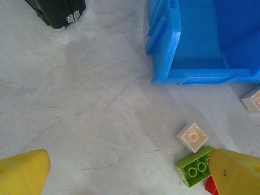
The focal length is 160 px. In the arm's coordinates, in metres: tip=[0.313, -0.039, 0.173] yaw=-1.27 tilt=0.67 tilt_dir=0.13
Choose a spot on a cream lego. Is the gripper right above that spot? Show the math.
Cream lego: at (192, 137)
Where the gripper would land: (114, 141)
Gap right in the picture ≈ 0.116 m
Gap up in the picture ≈ 0.005 m
Picture right, in the arm's axes = (cos(yaw), sin(yaw)) = (cos(-1.27), sin(-1.27)) = (0.296, -0.955)
Picture up, in the arm's axes = (-sin(yaw), cos(yaw)) = (0.955, 0.296)
Move = gap right × picture right + gap up × picture up = 0.116 × (0.296, -0.955) + 0.005 × (0.955, 0.296) = (0.039, -0.109) m
New position = tip + move = (0.313, -0.039) + (0.039, -0.109) = (0.352, -0.148) m
Distance to move = √(0.039² + (-0.109)²) = 0.116 m
Lined up (within 0.02 m)? 0.116 ≥ 0.02, so no
